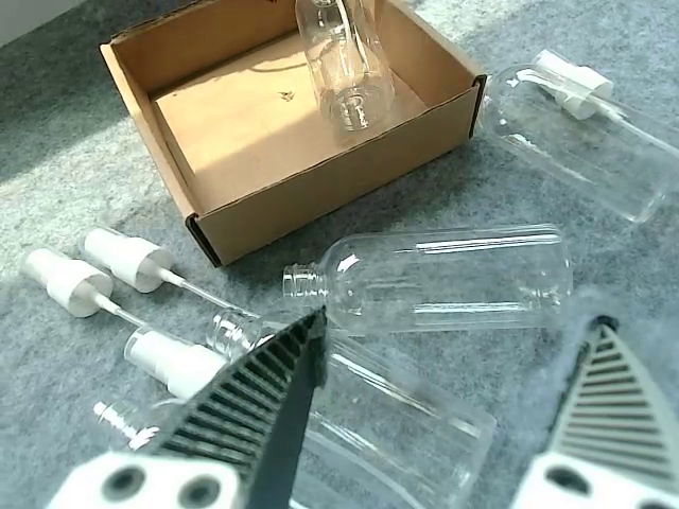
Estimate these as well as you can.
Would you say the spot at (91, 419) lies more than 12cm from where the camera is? yes
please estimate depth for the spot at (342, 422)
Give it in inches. Looks like 7.6in.
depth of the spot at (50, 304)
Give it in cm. I'd estimate 23.7cm.
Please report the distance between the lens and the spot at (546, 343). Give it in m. 0.200m, roughly.
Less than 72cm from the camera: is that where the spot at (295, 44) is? yes
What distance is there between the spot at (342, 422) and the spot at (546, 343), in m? Somewhere around 0.091m.
